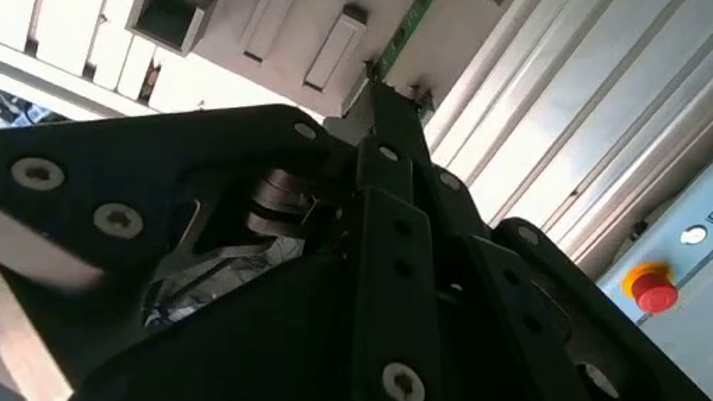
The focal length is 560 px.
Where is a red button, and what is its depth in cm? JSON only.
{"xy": [653, 291], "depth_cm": 38.9}
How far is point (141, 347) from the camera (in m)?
0.065
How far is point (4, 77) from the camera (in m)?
0.380
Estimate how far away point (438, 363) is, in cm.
7.4
